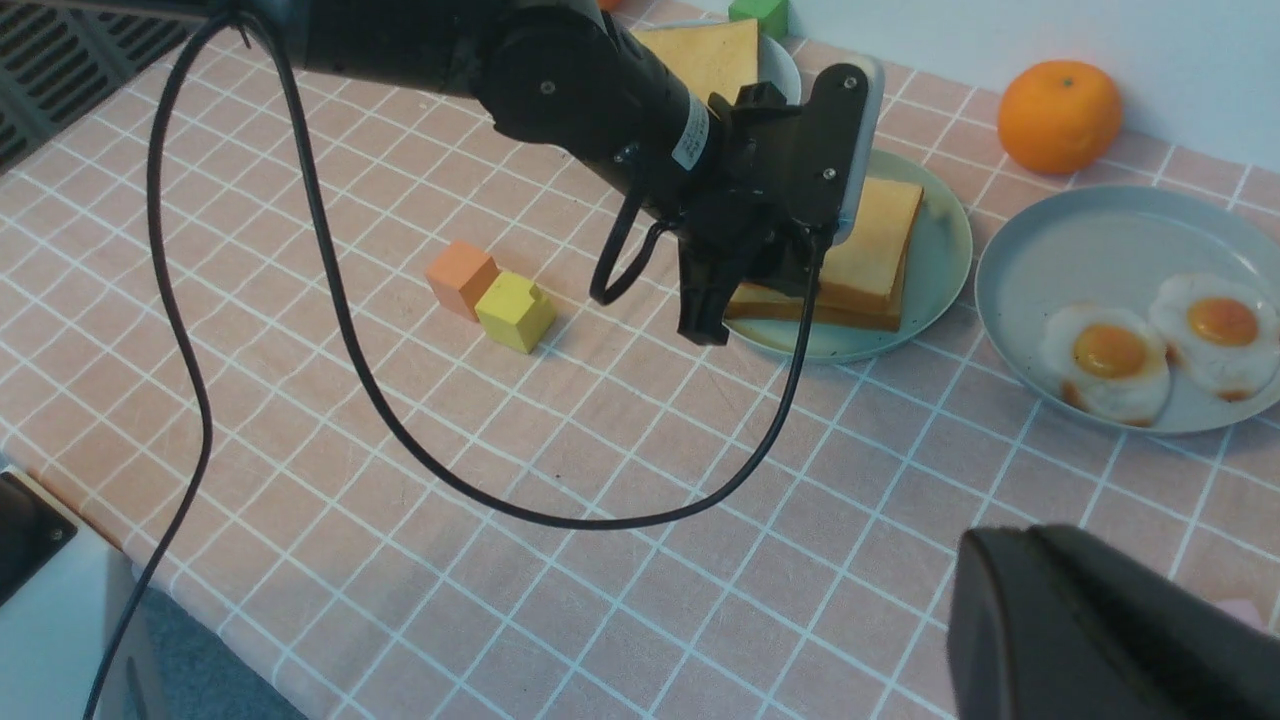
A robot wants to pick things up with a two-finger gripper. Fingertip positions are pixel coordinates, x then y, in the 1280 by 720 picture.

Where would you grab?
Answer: [[481, 353], [559, 291]]

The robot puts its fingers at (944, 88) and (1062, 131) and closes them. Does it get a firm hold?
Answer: No

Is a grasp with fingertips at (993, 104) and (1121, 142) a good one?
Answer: Yes

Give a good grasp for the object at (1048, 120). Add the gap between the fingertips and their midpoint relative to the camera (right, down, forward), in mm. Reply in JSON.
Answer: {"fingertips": [[995, 100], [1123, 139]], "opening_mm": 89, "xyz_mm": [275, -178, 630]}

